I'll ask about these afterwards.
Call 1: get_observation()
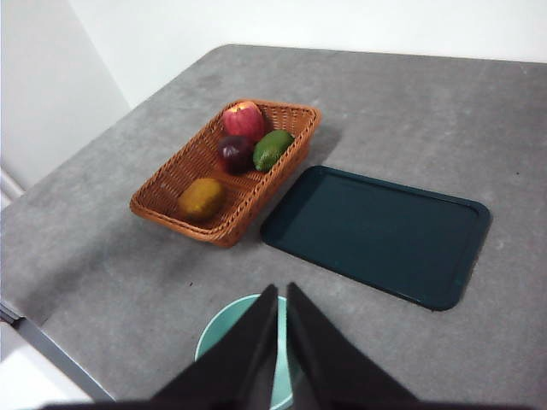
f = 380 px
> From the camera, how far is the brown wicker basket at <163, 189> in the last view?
~60.9 centimeters
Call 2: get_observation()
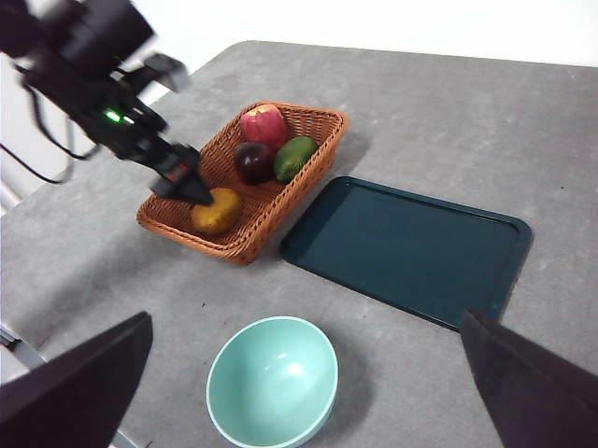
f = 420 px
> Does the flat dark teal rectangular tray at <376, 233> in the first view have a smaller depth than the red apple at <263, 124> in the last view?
yep
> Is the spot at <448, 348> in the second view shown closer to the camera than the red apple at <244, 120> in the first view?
yep
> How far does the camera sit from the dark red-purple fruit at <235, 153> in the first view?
~59.8 centimeters
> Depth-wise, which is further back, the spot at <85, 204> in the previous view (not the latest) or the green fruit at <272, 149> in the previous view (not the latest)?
the spot at <85, 204> in the previous view (not the latest)
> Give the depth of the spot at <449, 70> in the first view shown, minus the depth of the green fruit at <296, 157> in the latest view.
13.3 centimeters
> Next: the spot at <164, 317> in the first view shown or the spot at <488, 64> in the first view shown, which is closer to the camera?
the spot at <164, 317> in the first view shown
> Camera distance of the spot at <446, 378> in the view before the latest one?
~37.0 centimeters
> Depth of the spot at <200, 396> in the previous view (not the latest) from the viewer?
~6.7 centimeters
